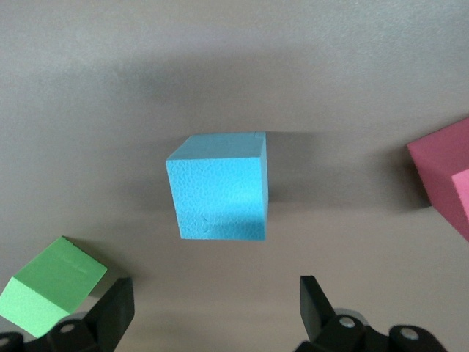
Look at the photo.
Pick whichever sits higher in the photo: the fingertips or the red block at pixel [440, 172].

In the photo, the red block at pixel [440, 172] appears higher than the fingertips.

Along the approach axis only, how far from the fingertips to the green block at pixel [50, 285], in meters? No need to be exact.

Close to 0.09 meters.

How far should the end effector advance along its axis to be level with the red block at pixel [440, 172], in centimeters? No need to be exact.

About 1 centimeter, forward only.

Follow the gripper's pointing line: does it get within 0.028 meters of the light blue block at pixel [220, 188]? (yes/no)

No.

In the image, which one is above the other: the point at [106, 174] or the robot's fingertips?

The point at [106, 174] appears above the robot's fingertips in the image.

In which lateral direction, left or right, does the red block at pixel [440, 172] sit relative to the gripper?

For the red block at pixel [440, 172], it's right.

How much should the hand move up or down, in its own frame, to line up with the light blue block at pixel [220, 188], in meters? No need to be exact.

Go 0.05 meters up.

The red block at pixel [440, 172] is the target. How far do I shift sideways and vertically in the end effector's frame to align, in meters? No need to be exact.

It's 0.13 meters to the right and 0.06 meters up in the gripper's frame.

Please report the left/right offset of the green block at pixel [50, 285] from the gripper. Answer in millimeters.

Approximately 158 millimeters to the left.

